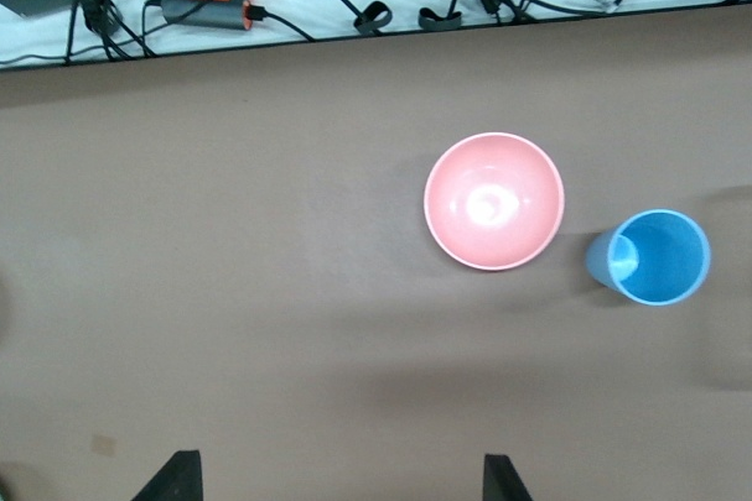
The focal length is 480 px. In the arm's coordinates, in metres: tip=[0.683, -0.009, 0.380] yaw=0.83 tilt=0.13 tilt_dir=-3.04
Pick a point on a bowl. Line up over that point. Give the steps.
Bowl: pixel (494, 198)
Where the gripper would land: (400, 333)
Gap right in the image: about 0.103 m
Gap up in the image: about 0.147 m
Image right, in the arm's axes = (cos(yaw), sin(yaw)) = (cos(0.83), sin(0.83)) = (0.675, 0.738)
Image up, in the arm's axes = (-sin(yaw), cos(yaw)) = (-0.738, 0.675)
Move = gap right * image right + gap up * image up = 0.103 * (0.675, 0.738) + 0.147 * (-0.738, 0.675) = (-0.039, 0.175) m
Goal = tip + move = (0.683, -0.009) + (-0.039, 0.175) = (0.644, 0.166) m
Length of the move = sqrt((-0.039)^2 + 0.175^2) = 0.179 m
Already lined up (within 0.02 m)? 0.179 >= 0.02, so no
